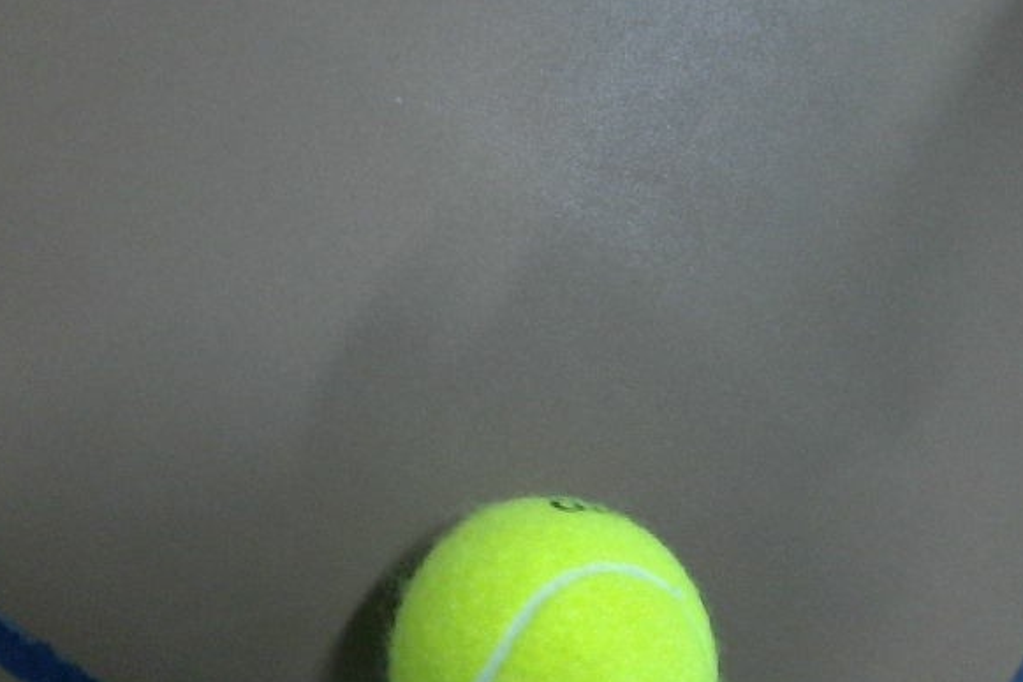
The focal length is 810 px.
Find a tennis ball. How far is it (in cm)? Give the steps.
Location: (546, 593)
Edges: (404, 593), (698, 593)
Apparent size = 698 − 404 = 294 px
True size ≈ 6.1 cm
Depth = focal length × true size ÷ apparent size = 810 × 6.1 ÷ 294 = 16.8 cm
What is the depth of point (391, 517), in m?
0.204
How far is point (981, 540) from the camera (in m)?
0.230
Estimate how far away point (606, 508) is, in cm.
21.3
